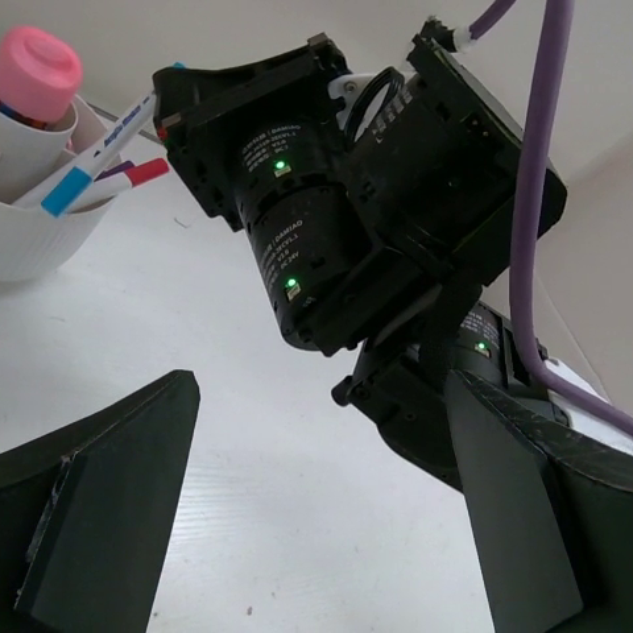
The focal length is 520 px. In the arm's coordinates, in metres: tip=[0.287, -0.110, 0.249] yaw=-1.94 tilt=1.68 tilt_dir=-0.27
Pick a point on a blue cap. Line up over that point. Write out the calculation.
Blue cap: at (77, 181)
Going straight down, the gripper lands at: (21, 607)
Gap right in the picture ≈ -0.091 m (as if seen from straight overhead; perspective puts the point's pixel right of the landing spot)
Gap up in the picture ≈ 0.173 m
Picture right, in the arm's axes = (cos(yaw), sin(yaw)) = (cos(-1.94), sin(-1.94)) = (-0.361, -0.933)
Picture up, in the arm's axes = (-sin(yaw), cos(yaw)) = (0.933, -0.361)
Move = gap right * picture right + gap up * picture up = -0.091 * (-0.361, -0.933) + 0.173 * (0.933, -0.361) = (0.194, 0.022) m
Target = tip + move = (0.287, -0.110) + (0.194, 0.022) = (0.481, -0.088) m
Length of the move = sqrt(0.194^2 + 0.022^2) = 0.195 m
Lined up before the move (within 0.02 m)? 0.195 >= 0.02, so no
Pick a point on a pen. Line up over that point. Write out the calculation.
Pen: at (118, 183)
Going straight down, the gripper lands at: (21, 607)
Gap right in the picture ≈ -0.072 m (as if seen from straight overhead; perspective puts the point's pixel right of the landing spot)
Gap up in the picture ≈ 0.220 m
Picture right, in the arm's axes = (cos(yaw), sin(yaw)) = (cos(-1.94), sin(-1.94)) = (-0.361, -0.933)
Picture up, in the arm's axes = (-sin(yaw), cos(yaw)) = (0.933, -0.361)
Move = gap right * picture right + gap up * picture up = -0.072 * (-0.361, -0.933) + 0.220 * (0.933, -0.361) = (0.231, -0.012) m
Target = tip + move = (0.287, -0.110) + (0.231, -0.012) = (0.518, -0.122) m
Length of the move = sqrt(0.231^2 + (-0.012)^2) = 0.231 m
Lined up before the move (within 0.02 m)? 0.231 >= 0.02, so no
